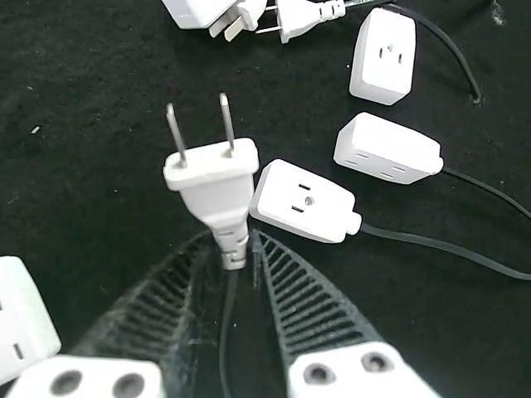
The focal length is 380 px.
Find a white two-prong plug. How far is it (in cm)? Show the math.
Location: (208, 177)
Endpoints: (165, 177), (253, 183)
Span in the image = √((253 − 165)² + (183 − 177)²) = 88 px
Actual span ≈ 2.4 cm
Depth = focal length × actual span / span in the image = 380 × 2.4 / 88 = 10.4 cm
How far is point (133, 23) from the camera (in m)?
0.20
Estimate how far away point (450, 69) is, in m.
0.24
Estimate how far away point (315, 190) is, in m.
0.19
